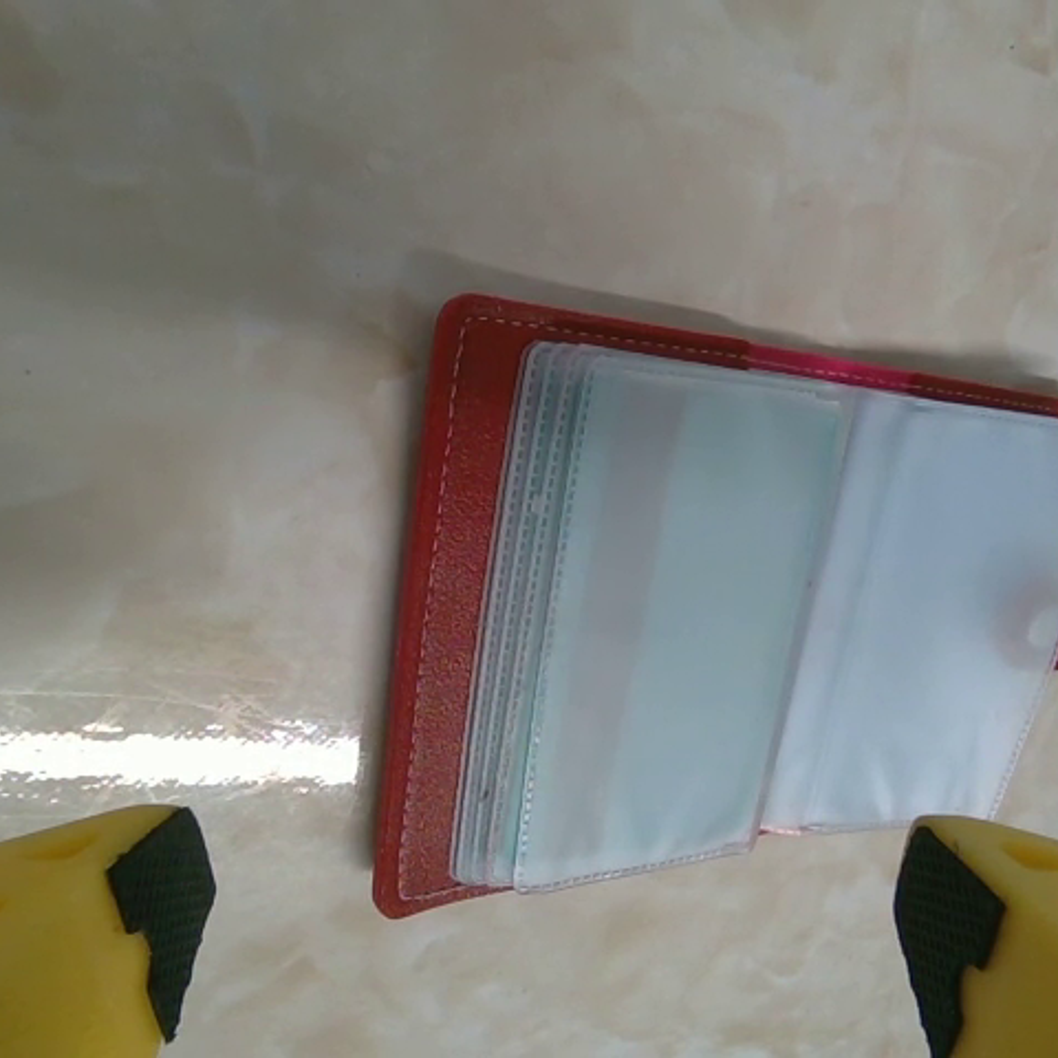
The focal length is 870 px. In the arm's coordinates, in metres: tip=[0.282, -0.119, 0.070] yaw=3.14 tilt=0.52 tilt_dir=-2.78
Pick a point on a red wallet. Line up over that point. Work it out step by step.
Red wallet: at (486, 336)
Spot straight below the gripper: (396, 673)
Gap right in the image ≈ 0.016 m
Gap up in the image ≈ 0.052 m
Image right, in the arm's axes = (cos(yaw), sin(yaw)) = (cos(3.14), sin(3.14)) = (-1.000, 0.002)
Image up, in the arm's axes = (-sin(yaw), cos(yaw)) = (-0.002, -1.000)
Move = gap right × image right + gap up × image up = 0.016 × (-1.000, 0.002) + 0.052 × (-0.002, -1.000) = (-0.016, -0.052) m
Target = tip + move = (0.282, -0.119) + (-0.016, -0.052) = (0.266, -0.171) m
Length of the move = √((-0.016)² + (-0.052)²) = 0.054 m
Already lined up (within 0.02 m)? 0.054 ≥ 0.02, so no
